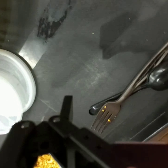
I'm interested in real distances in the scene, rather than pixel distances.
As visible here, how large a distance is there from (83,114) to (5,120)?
14.8cm

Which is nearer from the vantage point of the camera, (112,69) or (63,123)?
(63,123)

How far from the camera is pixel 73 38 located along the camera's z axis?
0.24 m

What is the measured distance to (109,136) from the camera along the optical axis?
0.28 metres

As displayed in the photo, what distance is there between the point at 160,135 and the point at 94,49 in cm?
15.4

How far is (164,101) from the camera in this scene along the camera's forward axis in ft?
0.78

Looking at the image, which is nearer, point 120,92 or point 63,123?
point 63,123

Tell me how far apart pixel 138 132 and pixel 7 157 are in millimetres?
222

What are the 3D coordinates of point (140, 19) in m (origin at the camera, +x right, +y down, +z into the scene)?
(0.069, -0.080, 0.209)

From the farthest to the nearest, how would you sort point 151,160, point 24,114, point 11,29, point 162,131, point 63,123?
1. point 24,114
2. point 11,29
3. point 162,131
4. point 63,123
5. point 151,160

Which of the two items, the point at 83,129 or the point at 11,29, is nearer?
the point at 83,129

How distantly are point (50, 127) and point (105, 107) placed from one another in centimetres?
16.1

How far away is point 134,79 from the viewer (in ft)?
0.77

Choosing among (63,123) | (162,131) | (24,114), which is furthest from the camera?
(24,114)

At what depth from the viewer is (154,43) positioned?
0.704 feet

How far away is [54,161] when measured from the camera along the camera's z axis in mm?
312

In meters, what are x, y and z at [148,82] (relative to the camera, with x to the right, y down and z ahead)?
(0.088, -0.002, 0.232)

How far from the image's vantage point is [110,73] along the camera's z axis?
24.3 centimetres

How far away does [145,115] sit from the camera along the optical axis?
25.2 cm

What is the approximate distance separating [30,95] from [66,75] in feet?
0.23

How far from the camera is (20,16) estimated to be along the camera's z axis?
249mm

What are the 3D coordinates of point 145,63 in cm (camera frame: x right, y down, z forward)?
(8.2, -2.7, 22.6)

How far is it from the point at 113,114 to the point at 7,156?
0.650 ft
